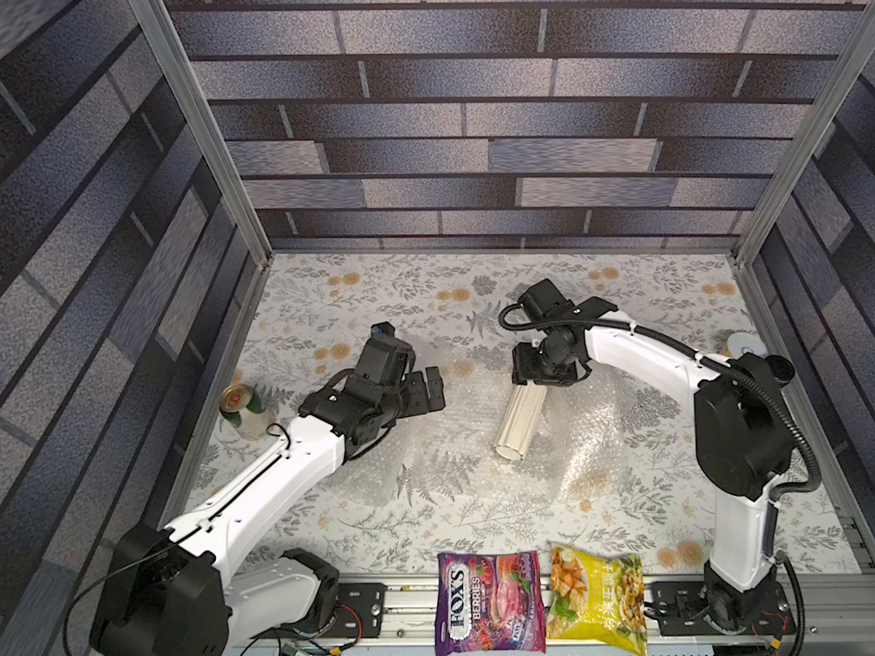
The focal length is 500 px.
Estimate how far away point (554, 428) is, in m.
0.941
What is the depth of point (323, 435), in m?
0.552
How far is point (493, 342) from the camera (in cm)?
106.9
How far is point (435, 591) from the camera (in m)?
0.777
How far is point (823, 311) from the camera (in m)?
0.993
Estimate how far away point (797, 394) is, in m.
1.043
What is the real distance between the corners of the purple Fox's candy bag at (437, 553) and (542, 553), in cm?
16.5
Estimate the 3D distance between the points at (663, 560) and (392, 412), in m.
0.502
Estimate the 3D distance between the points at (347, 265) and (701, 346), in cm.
82.4
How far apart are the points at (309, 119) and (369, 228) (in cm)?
29.8
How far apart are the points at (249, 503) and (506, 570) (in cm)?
45.5
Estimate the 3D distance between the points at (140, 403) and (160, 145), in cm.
44.4
